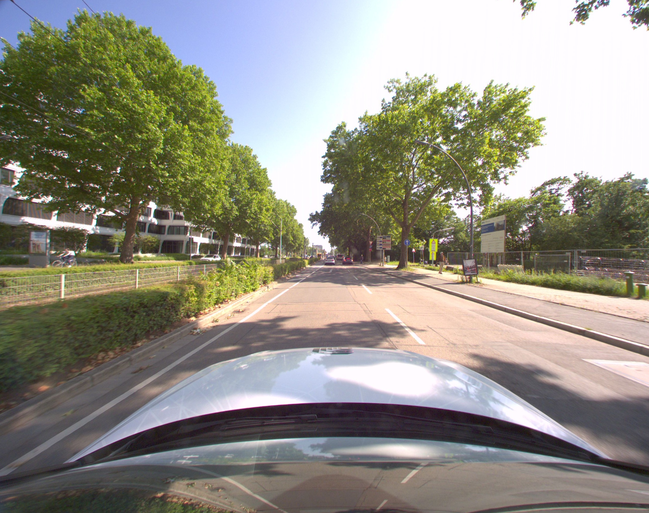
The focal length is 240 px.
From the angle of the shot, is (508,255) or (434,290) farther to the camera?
(508,255)

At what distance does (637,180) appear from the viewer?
86.1ft

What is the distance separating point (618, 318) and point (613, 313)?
68 centimetres

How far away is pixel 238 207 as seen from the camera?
1937 inches

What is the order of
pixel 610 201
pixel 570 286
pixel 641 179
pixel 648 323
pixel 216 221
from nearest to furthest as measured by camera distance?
pixel 648 323
pixel 570 286
pixel 610 201
pixel 641 179
pixel 216 221

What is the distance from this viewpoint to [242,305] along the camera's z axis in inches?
323

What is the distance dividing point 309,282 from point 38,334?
12.8 meters

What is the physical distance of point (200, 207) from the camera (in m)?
30.9

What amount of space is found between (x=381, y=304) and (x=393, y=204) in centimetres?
2012

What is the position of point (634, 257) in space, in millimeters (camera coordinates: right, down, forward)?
(29619, 247, 23574)

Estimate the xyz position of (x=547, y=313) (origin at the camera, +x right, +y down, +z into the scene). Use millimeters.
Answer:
(6239, 1643, 6947)

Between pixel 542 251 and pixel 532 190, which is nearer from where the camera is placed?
pixel 542 251

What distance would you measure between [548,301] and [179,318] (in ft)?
37.3

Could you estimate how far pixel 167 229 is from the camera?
57.3m

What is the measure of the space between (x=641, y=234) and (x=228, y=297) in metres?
37.0

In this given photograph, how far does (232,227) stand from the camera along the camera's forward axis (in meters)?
52.4

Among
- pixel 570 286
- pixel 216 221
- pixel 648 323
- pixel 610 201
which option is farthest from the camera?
pixel 216 221

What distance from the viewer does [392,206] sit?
1067 inches

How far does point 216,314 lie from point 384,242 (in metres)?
32.4

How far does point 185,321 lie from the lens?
572 cm

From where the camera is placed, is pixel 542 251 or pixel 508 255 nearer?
pixel 542 251

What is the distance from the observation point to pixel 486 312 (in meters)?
7.52

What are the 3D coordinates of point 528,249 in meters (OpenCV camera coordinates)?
(28.49, -0.74, 34.73)
